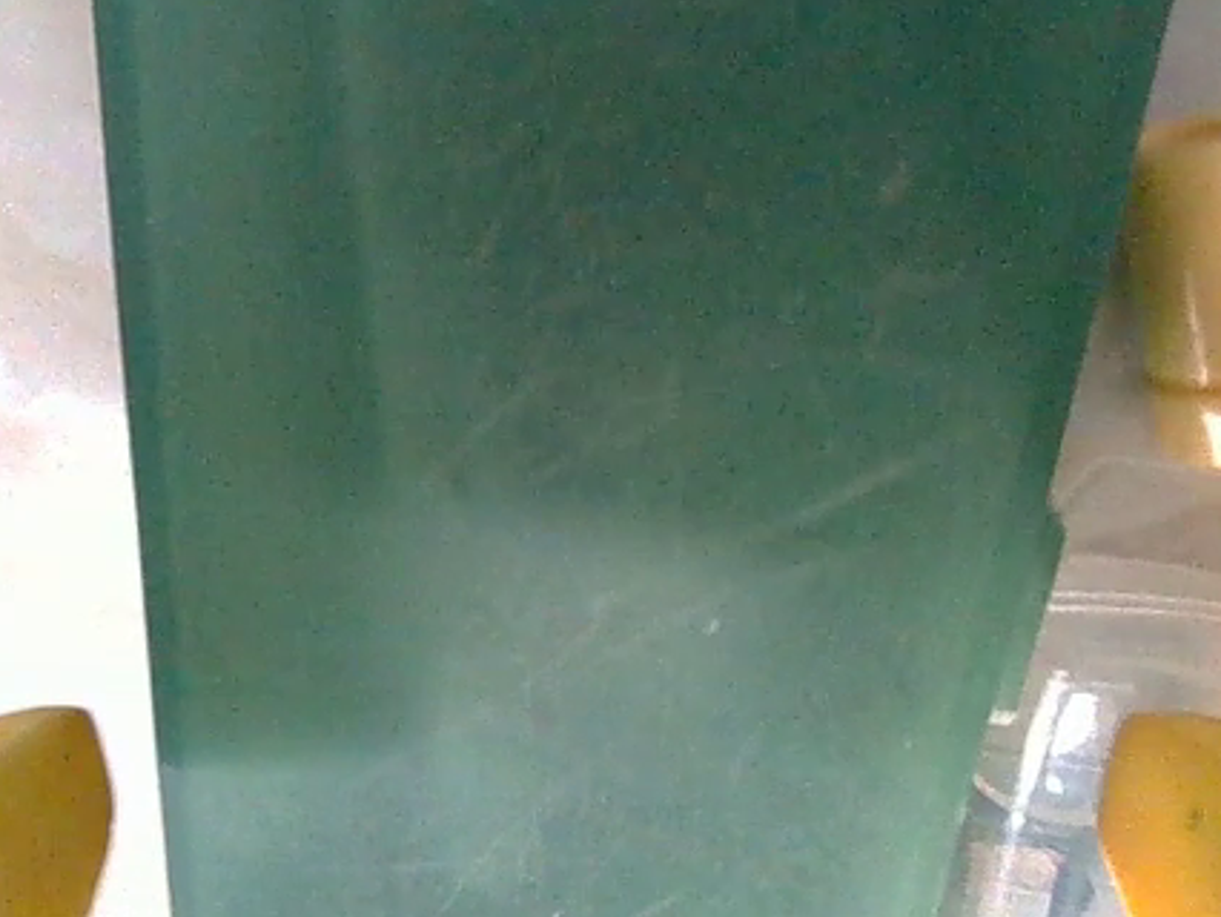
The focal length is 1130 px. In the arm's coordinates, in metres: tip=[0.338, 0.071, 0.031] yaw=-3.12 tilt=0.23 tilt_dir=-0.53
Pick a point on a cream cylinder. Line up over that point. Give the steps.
Cream cylinder: pixel (1210, 253)
Where the gripper would land: (620, 760)
Gap right in the image ≈ 0.043 m
Gap up in the image ≈ 0.042 m
Image right, in the arm's axes = (cos(yaw), sin(yaw)) = (cos(-3.12), sin(-3.12)) = (-1.000, -0.022)
Image up, in the arm's axes = (-sin(yaw), cos(yaw)) = (0.022, -1.000)
Move = gap right × image right + gap up × image up = 0.043 × (-1.000, -0.022) + 0.042 × (0.022, -1.000) = (-0.042, -0.043) m
Target = tip + move = (0.338, 0.071) + (-0.042, -0.043) = (0.296, 0.028) m
Distance to move = √((-0.042)² + (-0.043)²) = 0.060 m
Lined up to begin with (within 0.02 m)? 0.060 ≥ 0.02, so no
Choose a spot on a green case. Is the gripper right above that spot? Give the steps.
Green case: pixel (640, 213)
Where the gripper would land: (620, 760)
Gap right in the image ≈ 0.001 m
Gap up in the image ≈ 0.047 m
Image right, in the arm's axes = (cos(yaw), sin(yaw)) = (cos(-3.12), sin(-3.12)) = (-1.000, -0.022)
Image up, in the arm's axes = (-sin(yaw), cos(yaw)) = (0.022, -1.000)
Move = gap right × image right + gap up × image up = 0.001 × (-1.000, -0.022) + 0.047 × (0.022, -1.000) = (0.000, -0.047) m
Target = tip + move = (0.338, 0.071) + (0.000, -0.047) = (0.338, 0.024) m
Distance to move = √(0.000² + (-0.047)²) = 0.047 m
Lined up (within 0.02 m)? 0.047 ≥ 0.02, so no
